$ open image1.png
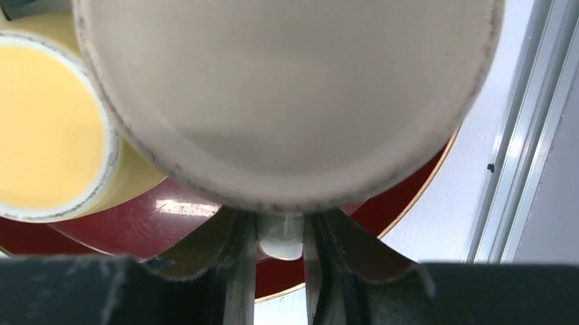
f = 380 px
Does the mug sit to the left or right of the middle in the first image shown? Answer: left
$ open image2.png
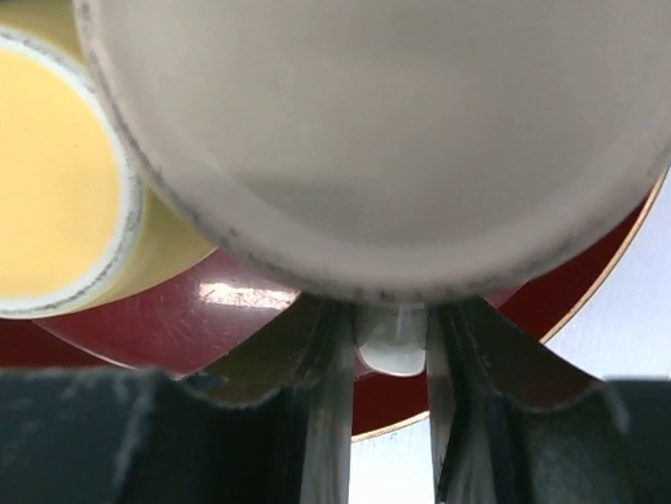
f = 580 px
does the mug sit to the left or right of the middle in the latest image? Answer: left
